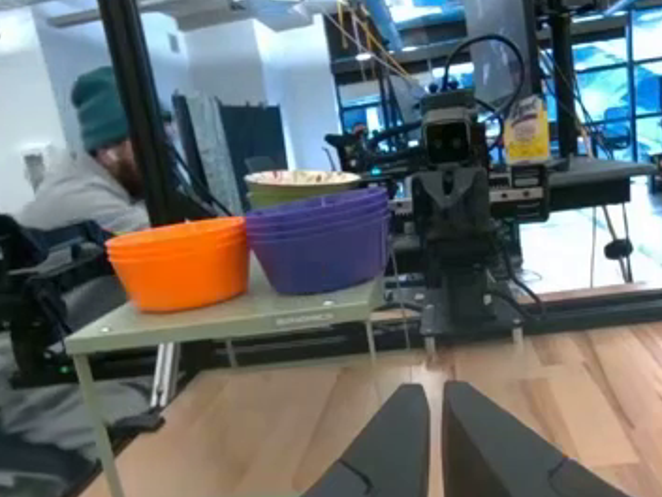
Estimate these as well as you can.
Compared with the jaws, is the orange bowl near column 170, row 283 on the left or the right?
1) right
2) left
2)
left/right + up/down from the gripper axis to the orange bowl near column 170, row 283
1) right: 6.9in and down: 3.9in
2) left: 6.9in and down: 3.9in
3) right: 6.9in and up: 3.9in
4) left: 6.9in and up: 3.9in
2)
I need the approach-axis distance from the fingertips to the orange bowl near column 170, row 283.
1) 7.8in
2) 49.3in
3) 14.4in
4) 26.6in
3)
